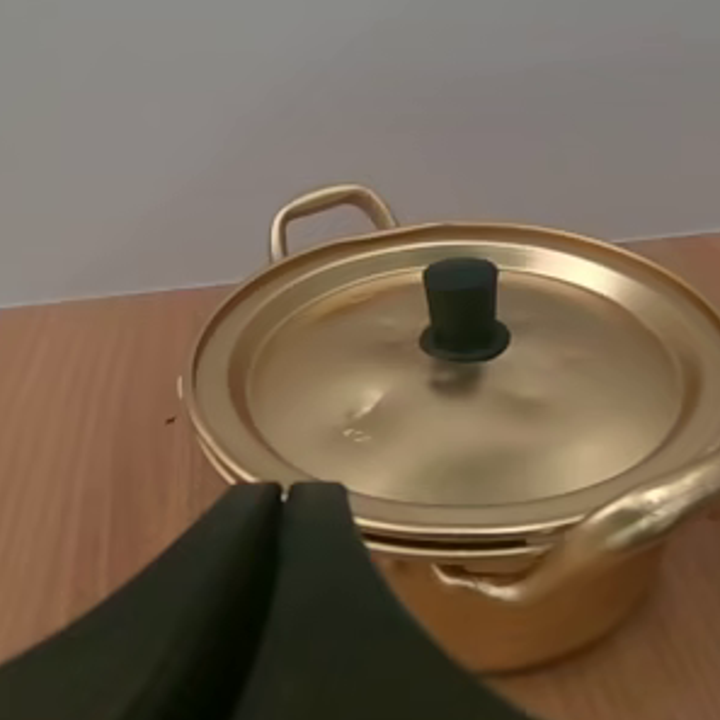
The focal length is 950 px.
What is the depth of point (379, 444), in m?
0.259
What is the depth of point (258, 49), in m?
0.438
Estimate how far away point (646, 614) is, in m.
0.289
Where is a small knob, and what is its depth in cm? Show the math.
Position in the image: (464, 311)
Opposite edges: (465, 258), (465, 362)
Apparent span = 362 − 258 = 104 px
Actual span ≈ 3.1 cm
Depth = focal length × actual span / apparent span = 950 × 3.1 / 104 = 28.3 cm
